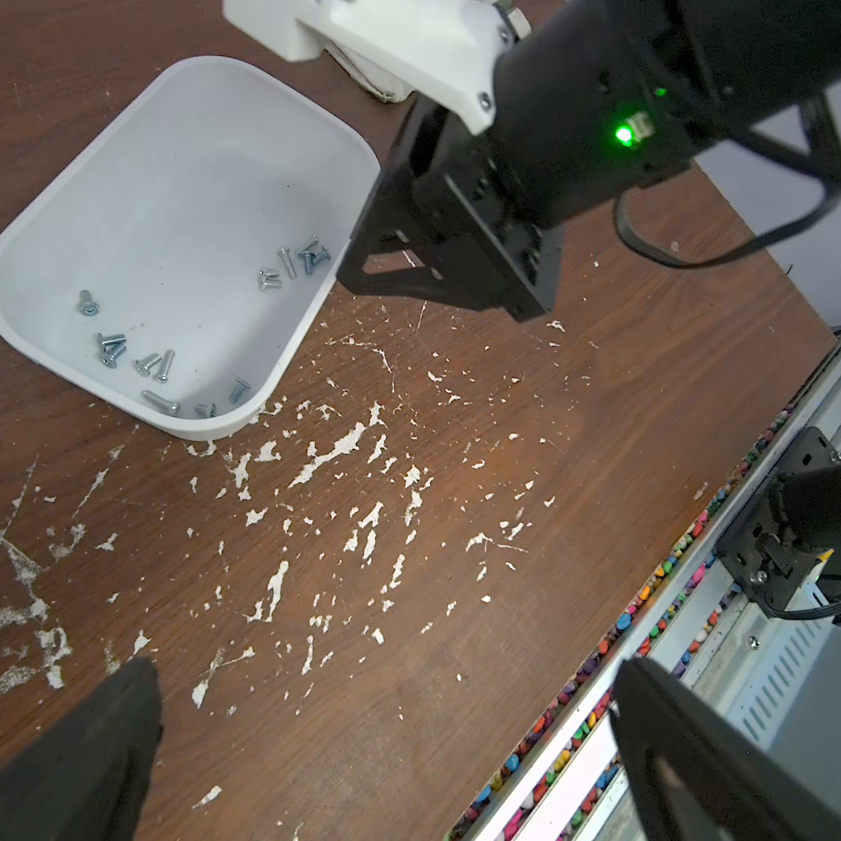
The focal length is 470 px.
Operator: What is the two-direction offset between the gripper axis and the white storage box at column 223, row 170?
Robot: 13 cm to the left / 8 cm up
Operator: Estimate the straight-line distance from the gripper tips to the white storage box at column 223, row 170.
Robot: 39 cm
